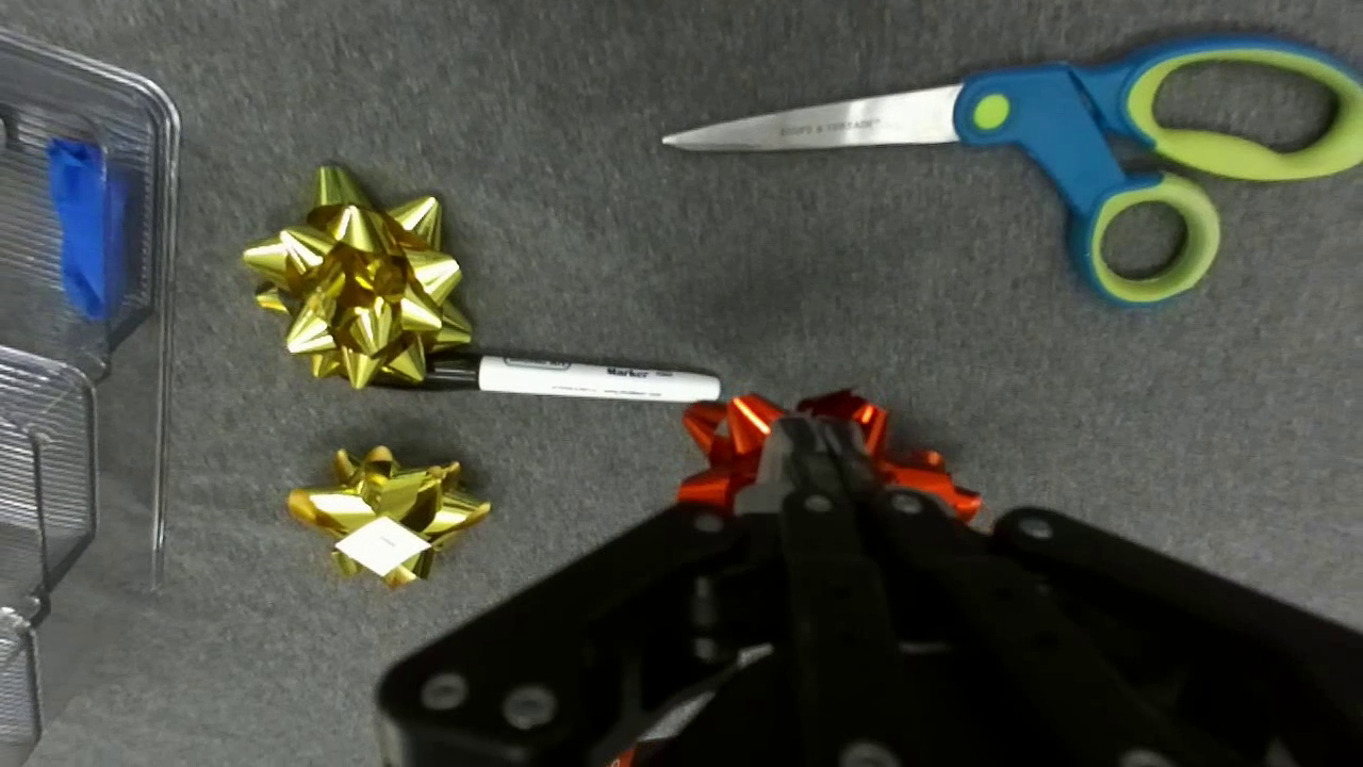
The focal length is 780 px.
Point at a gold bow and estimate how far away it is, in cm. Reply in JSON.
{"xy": [357, 270], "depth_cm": 24.2}
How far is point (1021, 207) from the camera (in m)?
0.251
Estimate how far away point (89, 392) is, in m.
0.244
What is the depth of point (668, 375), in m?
0.283
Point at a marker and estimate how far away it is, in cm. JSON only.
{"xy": [471, 371], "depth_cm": 27.6}
